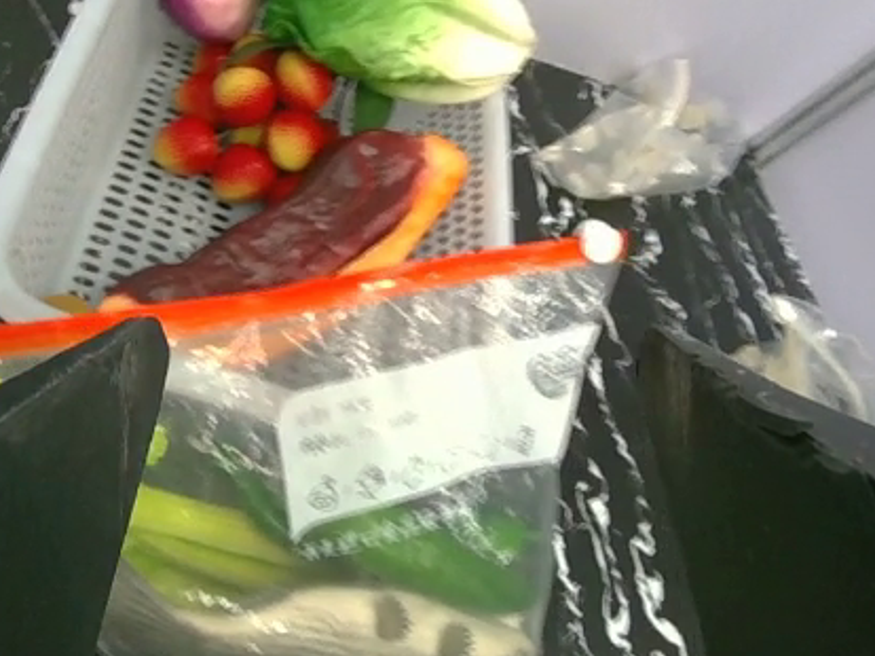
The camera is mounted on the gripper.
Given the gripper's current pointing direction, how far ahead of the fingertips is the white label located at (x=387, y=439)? 0.065 metres
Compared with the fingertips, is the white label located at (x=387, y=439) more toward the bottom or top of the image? bottom
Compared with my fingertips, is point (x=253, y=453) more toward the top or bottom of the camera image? bottom
